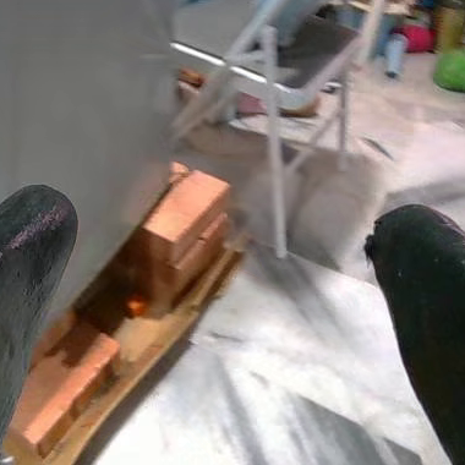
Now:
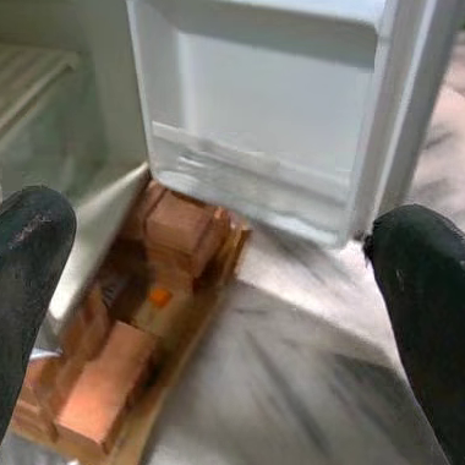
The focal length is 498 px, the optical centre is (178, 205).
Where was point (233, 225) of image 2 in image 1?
[226, 244]
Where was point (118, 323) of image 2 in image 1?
[83, 324]
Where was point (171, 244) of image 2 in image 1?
[153, 252]
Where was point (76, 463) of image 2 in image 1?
[11, 460]
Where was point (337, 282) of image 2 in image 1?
[322, 322]
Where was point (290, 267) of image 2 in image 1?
[278, 299]
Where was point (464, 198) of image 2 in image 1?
out of view
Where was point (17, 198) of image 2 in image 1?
on the gripper
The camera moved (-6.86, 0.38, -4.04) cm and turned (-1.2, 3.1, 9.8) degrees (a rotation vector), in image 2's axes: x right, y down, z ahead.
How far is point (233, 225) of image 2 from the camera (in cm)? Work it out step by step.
Match in image 1: (226, 244)
Lens distortion: small
Corrected for the turn = (226, 244) rotated by (1.2, -3.1, -9.8) degrees = (204, 227)
Parallax in x = 204 - 233 = -29 px
Pixels from centre = 204 - 178 = 26 px
Depth = (focal length × move right - pixels from centre × move ahead) / parallax = (498 × (-6.86) - 26 × (-4.04)) / (-29) = (-3416.28 - (-105.04)) / (-29) = -3311.24 / (-29) = 114.2 cm
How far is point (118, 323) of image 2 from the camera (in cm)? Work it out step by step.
Match in image 1: (83, 324)
Lens distortion: small
Corrected for the turn = (83, 324) rotated by (1.2, -3.1, -9.8) degrees = (76, 331)
Parallax in x = 76 - 118 = -42 px
Pixels from centre = 76 - 178 = -102 px
Depth = (focal length × move right - pixels from centre × move ahead) / parallax = (498 × (-6.86) - (-102) × (-4.04)) / (-42) = (-3416.28 - 412.08) / (-42) = -3828.36 / (-42) = 91.2 cm
